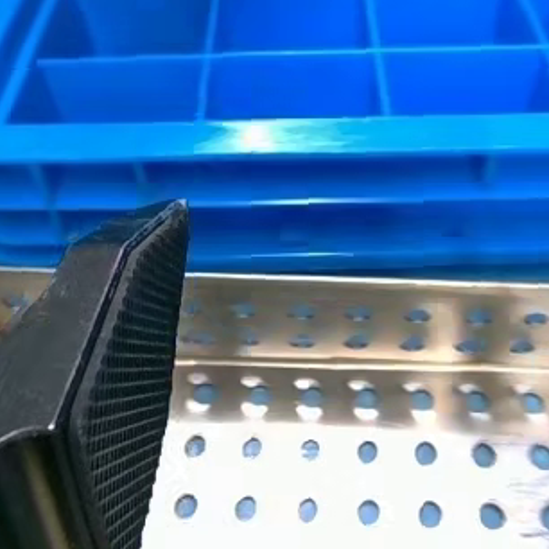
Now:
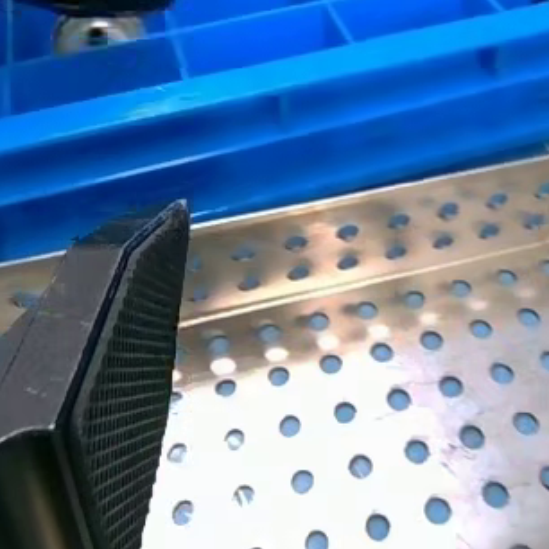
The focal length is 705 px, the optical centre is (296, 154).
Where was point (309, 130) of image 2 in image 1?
[510, 196]
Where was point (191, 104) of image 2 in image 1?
[393, 149]
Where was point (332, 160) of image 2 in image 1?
[524, 229]
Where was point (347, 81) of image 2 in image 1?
out of view
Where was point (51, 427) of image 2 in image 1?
on the gripper
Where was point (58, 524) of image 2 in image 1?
on the gripper
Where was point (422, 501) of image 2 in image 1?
out of view
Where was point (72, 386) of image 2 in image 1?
on the gripper
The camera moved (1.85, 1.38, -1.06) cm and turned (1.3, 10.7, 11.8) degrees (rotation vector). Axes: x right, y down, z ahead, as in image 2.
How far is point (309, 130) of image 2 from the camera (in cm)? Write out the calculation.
Same point in image 1: (510, 196)
Lens distortion: small
With the camera's turn undone = (510, 196) rotated by (-1.3, -10.7, -11.8) degrees = (379, 180)
Parallax in x = 379 − 309 = 70 px
Pixels from centre = 379 − 296 = 83 px
Depth = (focal length × move right − pixels from centre × move ahead) / parallax = (705 × 1.85 − 83 × (-1.06)) / 70 = (1304.25 − (-87.98)) / 70 = 1392.23 / 70 = 19.9 cm
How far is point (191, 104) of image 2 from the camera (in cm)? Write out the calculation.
Same point in image 1: (393, 149)
Lens distortion: small
With the camera's turn undone = (393, 149) rotated by (-1.3, -10.7, -11.8) degrees = (260, 159)
Parallax in x = 260 − 191 = 69 px
Pixels from centre = 260 − 296 = -36 px
Depth = (focal length × move right − pixels from centre × move ahead) / parallax = (705 × 1.85 − (-36) × (-1.06)) / 69 = (1304.25 − 38.16) / 69 = 1266.09 / 69 = 18.3 cm
